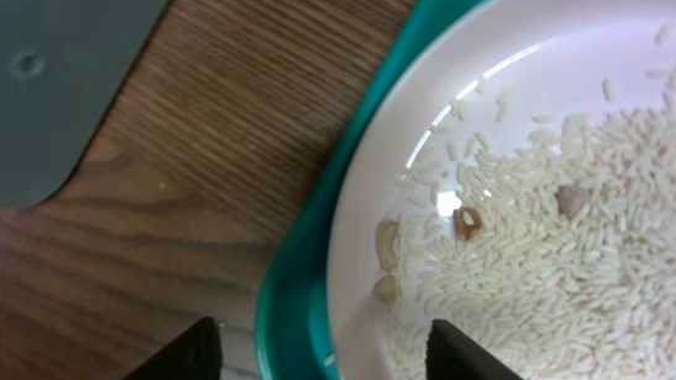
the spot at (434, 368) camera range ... 4 in
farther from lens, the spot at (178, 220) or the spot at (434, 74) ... The spot at (178, 220)
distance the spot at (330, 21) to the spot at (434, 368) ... 5 in
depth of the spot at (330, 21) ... 6 in
